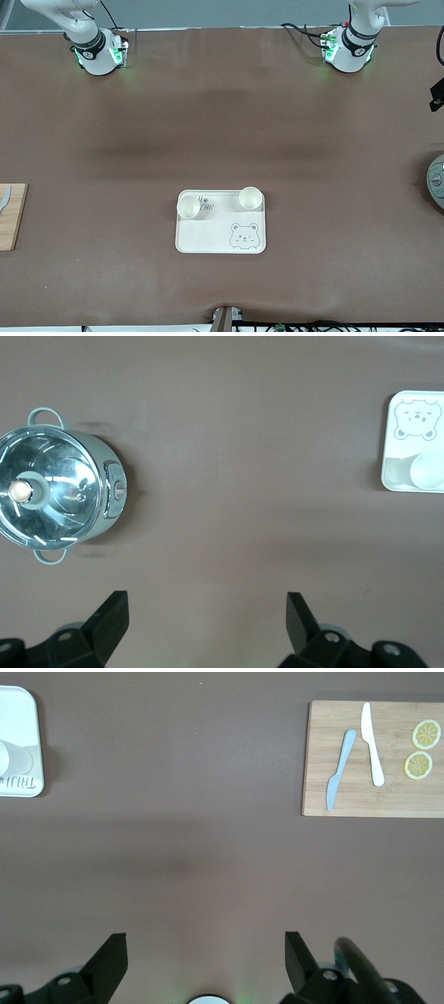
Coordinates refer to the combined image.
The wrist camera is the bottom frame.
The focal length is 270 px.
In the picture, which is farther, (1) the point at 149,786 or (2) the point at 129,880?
(2) the point at 129,880

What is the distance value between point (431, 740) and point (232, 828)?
0.467 metres

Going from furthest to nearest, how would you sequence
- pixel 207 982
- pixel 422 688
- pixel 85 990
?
pixel 207 982 > pixel 422 688 > pixel 85 990

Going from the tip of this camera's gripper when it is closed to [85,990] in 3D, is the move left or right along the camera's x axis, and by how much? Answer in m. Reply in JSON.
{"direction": "left", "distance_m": 0.040}

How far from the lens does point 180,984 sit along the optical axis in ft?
2.263

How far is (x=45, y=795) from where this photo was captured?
0.589m

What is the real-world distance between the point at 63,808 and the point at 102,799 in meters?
0.092

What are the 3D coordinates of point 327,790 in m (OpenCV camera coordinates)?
(0.229, -0.107, 0.588)

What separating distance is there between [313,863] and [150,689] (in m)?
0.524

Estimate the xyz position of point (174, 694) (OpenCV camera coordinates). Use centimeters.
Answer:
(-10.2, -30.1, 55.3)

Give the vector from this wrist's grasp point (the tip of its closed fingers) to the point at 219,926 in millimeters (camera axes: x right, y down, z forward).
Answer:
(1, 155, 494)

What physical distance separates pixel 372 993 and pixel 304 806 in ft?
1.737

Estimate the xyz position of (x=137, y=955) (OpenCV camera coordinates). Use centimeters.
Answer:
(-21.8, 29.3, 67.0)

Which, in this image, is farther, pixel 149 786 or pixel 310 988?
pixel 149 786

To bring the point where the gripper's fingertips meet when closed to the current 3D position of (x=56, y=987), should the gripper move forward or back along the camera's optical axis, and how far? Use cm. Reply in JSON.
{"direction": "back", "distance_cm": 6.4}

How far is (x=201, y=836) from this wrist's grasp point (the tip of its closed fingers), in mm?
456

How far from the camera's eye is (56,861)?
618mm

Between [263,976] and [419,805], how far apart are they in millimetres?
556

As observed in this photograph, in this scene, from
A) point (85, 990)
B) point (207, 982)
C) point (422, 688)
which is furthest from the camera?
point (207, 982)

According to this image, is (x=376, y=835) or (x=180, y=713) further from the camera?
(x=376, y=835)

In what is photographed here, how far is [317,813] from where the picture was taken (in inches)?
23.50

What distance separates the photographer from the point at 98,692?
54.9 centimetres

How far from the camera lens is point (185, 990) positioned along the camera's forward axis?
0.693m

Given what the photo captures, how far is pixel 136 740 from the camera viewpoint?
0.569 m

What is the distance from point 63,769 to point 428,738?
789mm

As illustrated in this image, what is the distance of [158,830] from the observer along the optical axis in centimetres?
60.8

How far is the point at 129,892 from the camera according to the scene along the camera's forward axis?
636 millimetres
